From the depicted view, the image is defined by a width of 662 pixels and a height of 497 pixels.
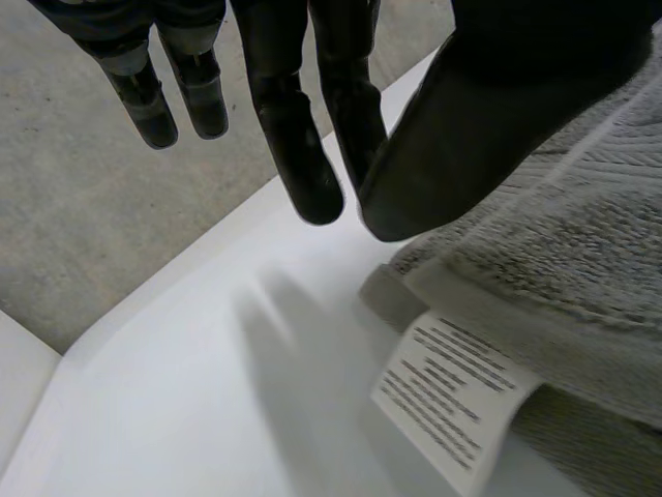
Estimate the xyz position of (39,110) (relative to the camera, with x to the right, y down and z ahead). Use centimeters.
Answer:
(-31.7, -15.4, 43.6)

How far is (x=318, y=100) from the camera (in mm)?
542

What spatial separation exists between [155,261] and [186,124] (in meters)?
0.17

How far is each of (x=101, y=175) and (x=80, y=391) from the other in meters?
0.26

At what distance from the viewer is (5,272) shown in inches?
18.13

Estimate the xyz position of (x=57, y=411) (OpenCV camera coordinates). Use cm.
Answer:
(-22.1, 12.9, 32.4)

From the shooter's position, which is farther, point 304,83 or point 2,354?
point 304,83

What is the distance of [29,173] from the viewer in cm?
44.6

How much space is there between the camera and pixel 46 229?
0.46 m

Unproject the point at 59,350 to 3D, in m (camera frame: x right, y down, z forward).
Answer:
(-0.334, 0.121, 0.493)

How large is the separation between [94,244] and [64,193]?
0.07m

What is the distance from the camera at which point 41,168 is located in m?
0.45

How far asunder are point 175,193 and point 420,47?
397 mm

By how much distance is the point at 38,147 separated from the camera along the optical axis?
444 millimetres

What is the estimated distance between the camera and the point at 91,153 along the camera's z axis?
463 millimetres

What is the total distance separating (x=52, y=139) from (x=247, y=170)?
0.22 metres

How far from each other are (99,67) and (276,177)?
0.23 meters

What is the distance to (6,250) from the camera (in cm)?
45.6

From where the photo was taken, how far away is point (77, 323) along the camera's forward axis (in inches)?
19.64
